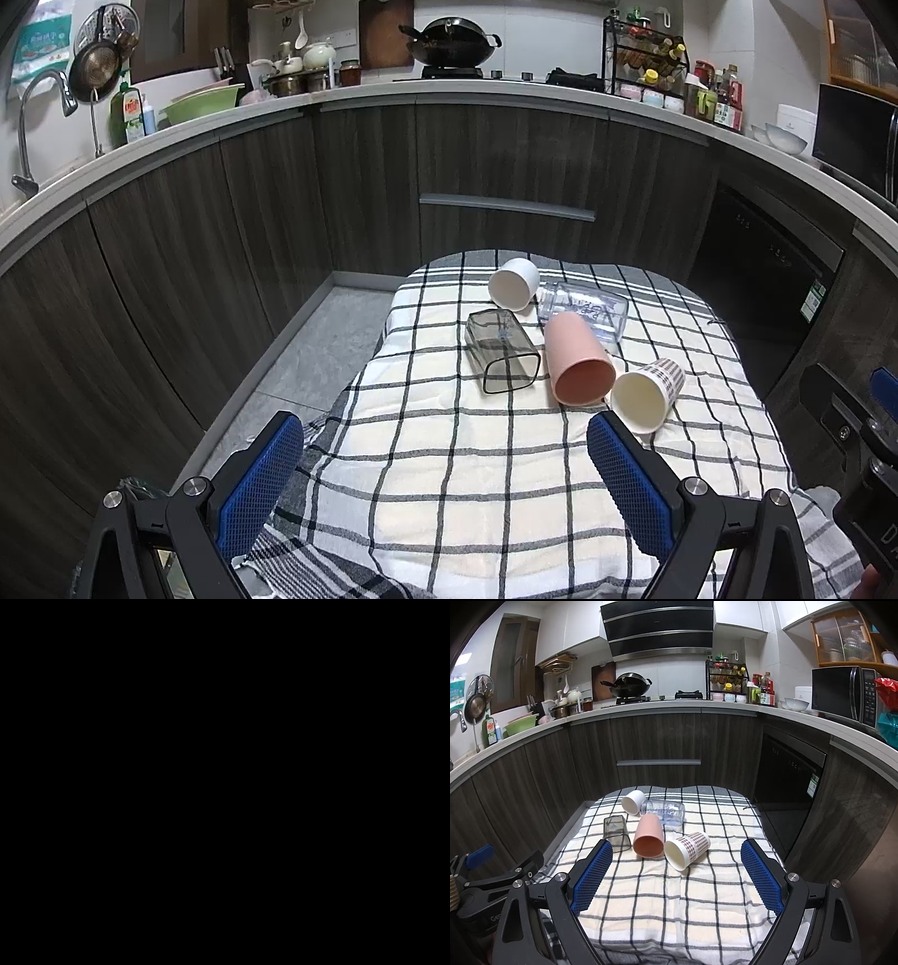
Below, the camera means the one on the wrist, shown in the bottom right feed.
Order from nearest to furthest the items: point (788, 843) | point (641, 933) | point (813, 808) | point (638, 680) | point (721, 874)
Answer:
point (641, 933), point (721, 874), point (813, 808), point (788, 843), point (638, 680)

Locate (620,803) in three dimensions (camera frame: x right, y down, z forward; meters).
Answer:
(-0.208, 0.035, 0.617)

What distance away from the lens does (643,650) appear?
1.090 metres

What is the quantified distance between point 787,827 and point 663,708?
37.90 inches

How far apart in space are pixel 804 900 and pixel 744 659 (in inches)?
65.66

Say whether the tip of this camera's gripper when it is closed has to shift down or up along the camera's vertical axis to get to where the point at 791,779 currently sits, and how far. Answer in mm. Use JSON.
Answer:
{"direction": "up", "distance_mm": 104}

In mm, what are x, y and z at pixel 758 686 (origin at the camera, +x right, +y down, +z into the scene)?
(641, -841, 1052)

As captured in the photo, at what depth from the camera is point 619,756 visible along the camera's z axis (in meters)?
1.155

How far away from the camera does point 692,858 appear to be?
348 millimetres

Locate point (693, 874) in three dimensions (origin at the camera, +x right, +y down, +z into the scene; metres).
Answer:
(0.038, 0.180, 0.355)

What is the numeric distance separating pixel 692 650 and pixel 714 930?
1.727 m

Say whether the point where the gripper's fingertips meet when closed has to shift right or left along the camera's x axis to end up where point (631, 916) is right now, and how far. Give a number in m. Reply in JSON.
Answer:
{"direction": "left", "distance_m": 0.087}

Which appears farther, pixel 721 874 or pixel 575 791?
pixel 575 791

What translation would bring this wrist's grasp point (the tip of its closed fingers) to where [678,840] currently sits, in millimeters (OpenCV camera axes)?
(3, 64, 231)

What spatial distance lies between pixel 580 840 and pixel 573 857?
6.5 centimetres

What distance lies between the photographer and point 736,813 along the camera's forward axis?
540 mm

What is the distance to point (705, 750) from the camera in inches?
43.21

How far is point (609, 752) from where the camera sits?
1143mm

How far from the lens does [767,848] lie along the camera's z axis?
0.398 m

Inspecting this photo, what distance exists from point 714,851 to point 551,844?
3.634ft

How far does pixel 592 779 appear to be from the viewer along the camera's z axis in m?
1.264

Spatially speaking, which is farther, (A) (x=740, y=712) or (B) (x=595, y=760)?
(B) (x=595, y=760)

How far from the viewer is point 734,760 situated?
1109 mm

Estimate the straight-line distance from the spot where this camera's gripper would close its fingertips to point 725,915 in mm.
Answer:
250

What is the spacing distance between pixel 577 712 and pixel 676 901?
174.1 cm

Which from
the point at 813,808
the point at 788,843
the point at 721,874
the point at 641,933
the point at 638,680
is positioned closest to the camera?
the point at 641,933

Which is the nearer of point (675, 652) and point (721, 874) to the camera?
point (721, 874)
